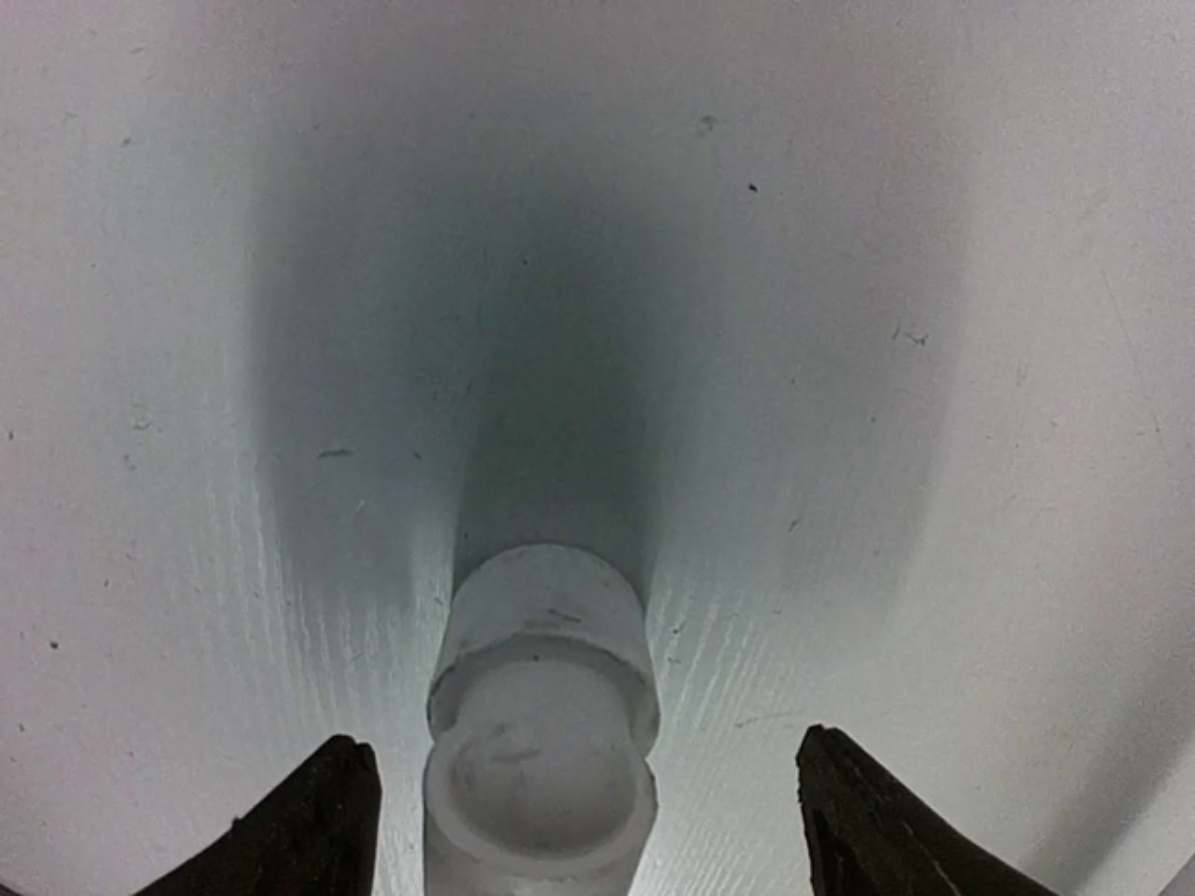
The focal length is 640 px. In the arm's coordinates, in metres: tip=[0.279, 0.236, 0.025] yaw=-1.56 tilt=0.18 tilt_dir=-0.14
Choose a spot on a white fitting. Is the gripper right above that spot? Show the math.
White fitting: at (542, 704)
Where the gripper would land: (598, 770)
Error right in the picture ≈ -0.008 m
Error up in the picture ≈ 0.019 m
Picture right, in the arm's axes = (cos(yaw), sin(yaw)) = (cos(-1.56), sin(-1.56)) = (0.011, -1.000)
Picture up, in the arm's axes = (-sin(yaw), cos(yaw)) = (1.000, 0.011)
Move = error right · picture right + error up · picture up = -0.008 · (0.011, -1.000) + 0.019 · (1.000, 0.011) = (0.019, 0.008) m
New position = tip + move = (0.279, 0.236) + (0.019, 0.008) = (0.298, 0.244) m
Distance to move = √(0.019² + 0.008²) = 0.021 m
Lined up (within 0.02 m)? 0.021 ≥ 0.02, so no
